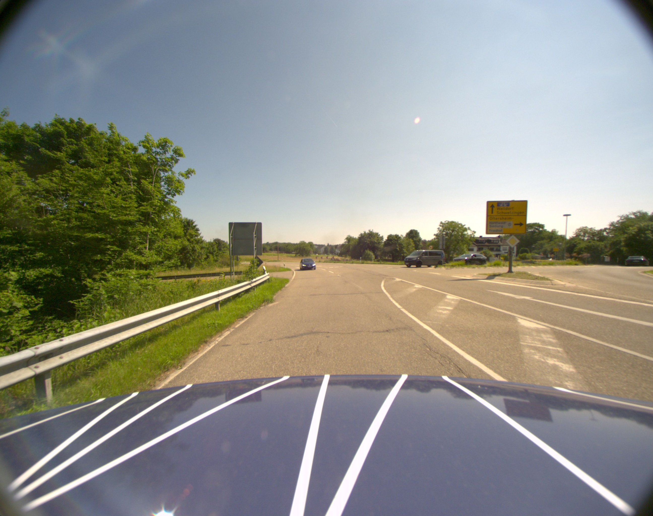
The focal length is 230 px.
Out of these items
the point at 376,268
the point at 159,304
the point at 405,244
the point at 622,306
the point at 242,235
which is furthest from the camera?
the point at 405,244

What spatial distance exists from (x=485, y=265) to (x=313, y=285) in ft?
62.2

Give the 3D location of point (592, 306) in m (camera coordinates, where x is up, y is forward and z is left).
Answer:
(-1.27, 6.36, -7.34)

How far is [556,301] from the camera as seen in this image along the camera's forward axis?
22.9 ft

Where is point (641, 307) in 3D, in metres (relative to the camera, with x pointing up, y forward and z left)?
(-1.23, 6.07, -8.30)

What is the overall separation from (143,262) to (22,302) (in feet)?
12.3

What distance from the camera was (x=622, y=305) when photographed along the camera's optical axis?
6294 mm

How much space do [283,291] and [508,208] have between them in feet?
45.7

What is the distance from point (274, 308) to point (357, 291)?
4031 mm

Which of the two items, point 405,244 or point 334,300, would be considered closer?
point 334,300

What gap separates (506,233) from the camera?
1365 cm

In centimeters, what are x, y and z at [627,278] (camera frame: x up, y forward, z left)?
(-100, 1273, -1662)

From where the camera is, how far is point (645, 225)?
1783 inches

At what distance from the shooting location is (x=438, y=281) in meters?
12.8

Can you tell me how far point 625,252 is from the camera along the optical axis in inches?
2283

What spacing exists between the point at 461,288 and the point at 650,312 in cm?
499

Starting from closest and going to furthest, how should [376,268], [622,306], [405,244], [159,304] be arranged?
[159,304], [622,306], [376,268], [405,244]

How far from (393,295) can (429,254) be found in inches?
745

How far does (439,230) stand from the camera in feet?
193

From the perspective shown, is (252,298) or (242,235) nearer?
(252,298)

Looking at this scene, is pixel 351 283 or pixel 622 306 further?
pixel 351 283

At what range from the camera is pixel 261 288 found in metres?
11.7

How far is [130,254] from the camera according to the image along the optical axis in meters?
9.74
